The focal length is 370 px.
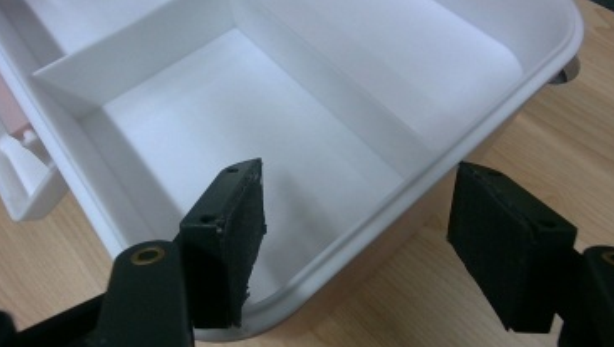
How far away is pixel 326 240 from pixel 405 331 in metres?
0.075

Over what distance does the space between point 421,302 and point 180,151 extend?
0.157 meters

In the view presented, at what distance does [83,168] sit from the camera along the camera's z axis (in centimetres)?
12.7

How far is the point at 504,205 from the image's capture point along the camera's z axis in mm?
75

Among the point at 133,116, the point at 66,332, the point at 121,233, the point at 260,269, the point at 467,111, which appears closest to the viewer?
the point at 66,332

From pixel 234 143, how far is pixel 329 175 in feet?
0.181

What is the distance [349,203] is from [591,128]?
19.6 cm

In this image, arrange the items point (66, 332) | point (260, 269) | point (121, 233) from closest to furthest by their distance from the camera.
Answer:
1. point (66, 332)
2. point (121, 233)
3. point (260, 269)

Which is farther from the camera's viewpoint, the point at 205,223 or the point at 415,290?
the point at 415,290

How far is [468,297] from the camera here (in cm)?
20.1

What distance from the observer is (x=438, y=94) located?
0.640ft

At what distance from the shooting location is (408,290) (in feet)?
0.670

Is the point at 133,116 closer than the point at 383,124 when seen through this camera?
No

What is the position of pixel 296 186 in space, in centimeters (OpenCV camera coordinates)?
(-0.5, 0.7, 18.3)

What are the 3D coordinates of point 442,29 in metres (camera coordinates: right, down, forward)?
(0.081, -0.086, 0.214)

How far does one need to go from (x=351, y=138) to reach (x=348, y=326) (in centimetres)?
10.2

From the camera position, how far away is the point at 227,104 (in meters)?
0.209

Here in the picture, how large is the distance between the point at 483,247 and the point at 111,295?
76mm

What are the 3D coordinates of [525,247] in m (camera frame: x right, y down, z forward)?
(0.041, 0.014, 0.067)

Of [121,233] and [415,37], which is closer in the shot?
[121,233]

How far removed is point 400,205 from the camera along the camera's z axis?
0.313 ft

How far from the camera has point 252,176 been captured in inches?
3.73

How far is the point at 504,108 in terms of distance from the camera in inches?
4.84
